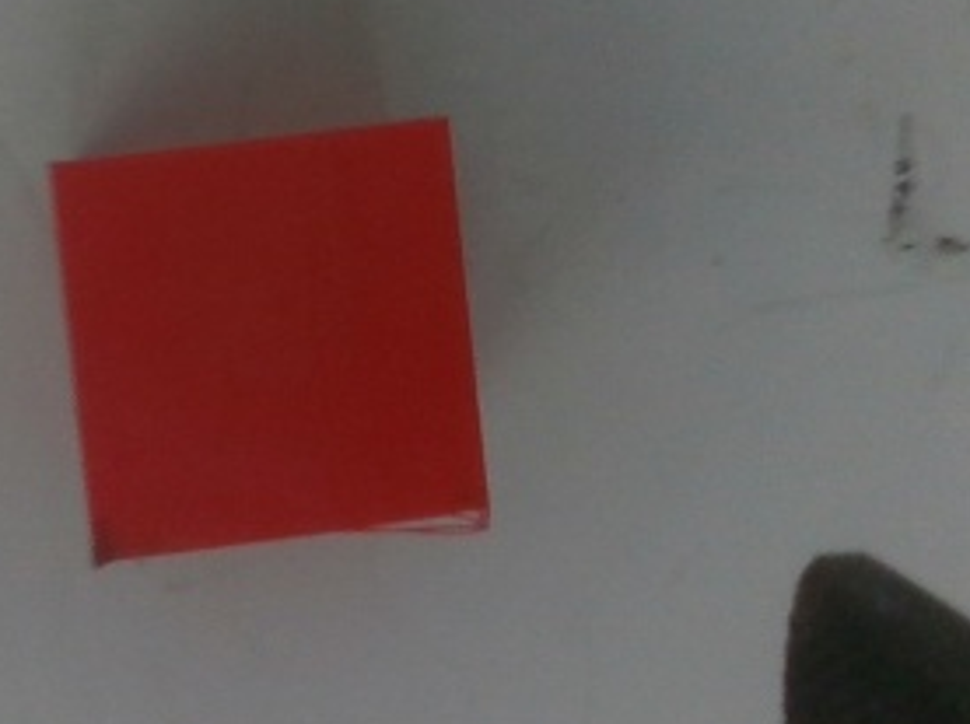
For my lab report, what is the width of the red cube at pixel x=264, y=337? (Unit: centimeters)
About 4.8 centimeters, judging by the image.
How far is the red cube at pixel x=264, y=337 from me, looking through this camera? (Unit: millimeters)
I'd estimate 187 millimeters.
